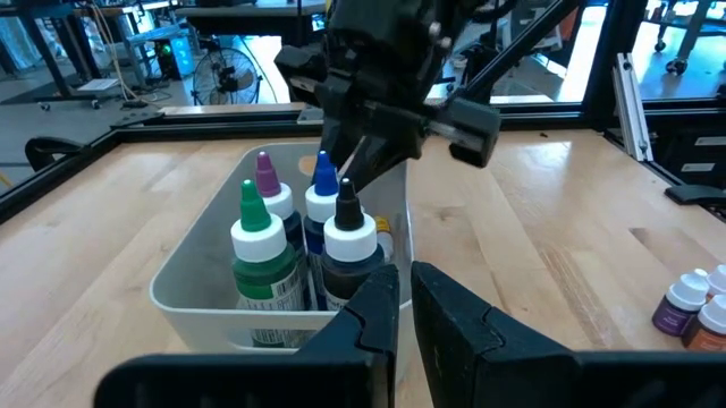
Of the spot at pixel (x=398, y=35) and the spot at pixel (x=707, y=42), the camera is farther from the spot at pixel (x=707, y=42).
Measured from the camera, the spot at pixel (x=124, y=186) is 0.444 m away.
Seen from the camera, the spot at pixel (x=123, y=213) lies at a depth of 0.392 m.
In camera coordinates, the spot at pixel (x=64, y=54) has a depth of 3.586 m.
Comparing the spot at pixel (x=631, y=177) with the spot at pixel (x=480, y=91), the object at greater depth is the spot at pixel (x=480, y=91).
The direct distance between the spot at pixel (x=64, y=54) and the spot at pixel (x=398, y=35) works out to 4.717 m.
